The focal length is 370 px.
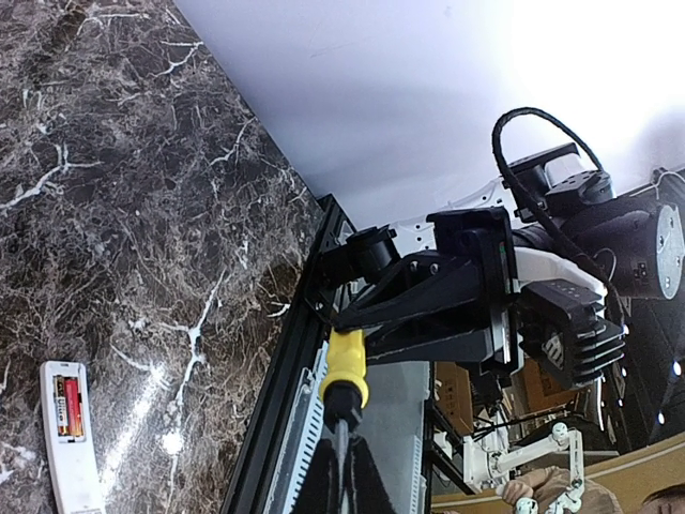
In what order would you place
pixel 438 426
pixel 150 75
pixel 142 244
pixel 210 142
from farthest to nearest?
pixel 438 426
pixel 210 142
pixel 150 75
pixel 142 244

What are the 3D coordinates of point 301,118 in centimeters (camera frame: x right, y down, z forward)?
(-6.3, -27.6, 68.9)

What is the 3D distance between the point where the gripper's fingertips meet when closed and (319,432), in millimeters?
426

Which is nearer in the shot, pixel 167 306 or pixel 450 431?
pixel 167 306

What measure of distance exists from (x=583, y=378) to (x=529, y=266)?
8.8 cm

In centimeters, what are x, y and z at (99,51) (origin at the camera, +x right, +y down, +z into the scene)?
(-29.2, -25.7, 34.3)

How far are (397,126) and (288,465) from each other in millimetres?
607

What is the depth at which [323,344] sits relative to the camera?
569mm

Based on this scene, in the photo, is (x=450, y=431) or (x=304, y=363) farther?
(x=450, y=431)

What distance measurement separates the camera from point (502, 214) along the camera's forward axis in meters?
0.183

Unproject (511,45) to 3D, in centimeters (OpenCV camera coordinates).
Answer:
(32.1, -38.4, 53.4)

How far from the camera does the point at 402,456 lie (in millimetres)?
656

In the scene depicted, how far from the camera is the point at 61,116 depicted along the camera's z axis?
0.285 m

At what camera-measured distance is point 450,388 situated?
211.8 cm

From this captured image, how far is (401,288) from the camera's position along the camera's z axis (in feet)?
0.695

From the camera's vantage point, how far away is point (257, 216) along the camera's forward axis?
0.535 m

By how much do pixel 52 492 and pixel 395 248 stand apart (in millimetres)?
514

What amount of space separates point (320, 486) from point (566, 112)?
0.765m

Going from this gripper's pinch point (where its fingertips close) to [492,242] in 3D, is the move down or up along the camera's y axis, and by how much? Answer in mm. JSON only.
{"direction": "up", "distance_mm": 62}

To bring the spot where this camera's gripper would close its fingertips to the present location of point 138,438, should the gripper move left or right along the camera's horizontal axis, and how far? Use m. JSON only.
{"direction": "left", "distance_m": 0.173}

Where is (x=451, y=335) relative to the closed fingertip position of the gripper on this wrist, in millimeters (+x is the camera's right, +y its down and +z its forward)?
(58, -14, 89)

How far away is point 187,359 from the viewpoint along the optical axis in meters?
0.346

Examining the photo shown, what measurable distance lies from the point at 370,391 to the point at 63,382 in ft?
1.738

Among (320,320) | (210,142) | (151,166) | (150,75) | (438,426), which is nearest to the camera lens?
(151,166)

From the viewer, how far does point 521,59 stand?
0.544m

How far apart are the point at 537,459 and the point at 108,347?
1.080 metres

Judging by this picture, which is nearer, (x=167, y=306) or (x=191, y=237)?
(x=167, y=306)
